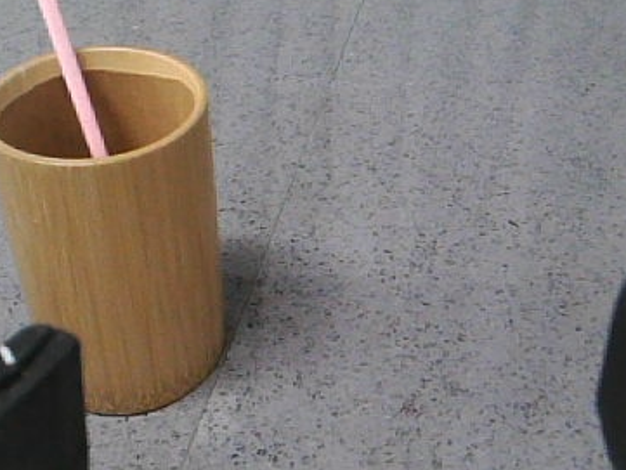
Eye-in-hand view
What's the horizontal offset of the bamboo holder @ (111, 235) from the tool tip in this view?
Estimate: 7.8 centimetres left.

How far ahead, along the approach direction, is the bamboo holder @ (111, 235) from the gripper fingers?
17.3 centimetres from the fingertips.

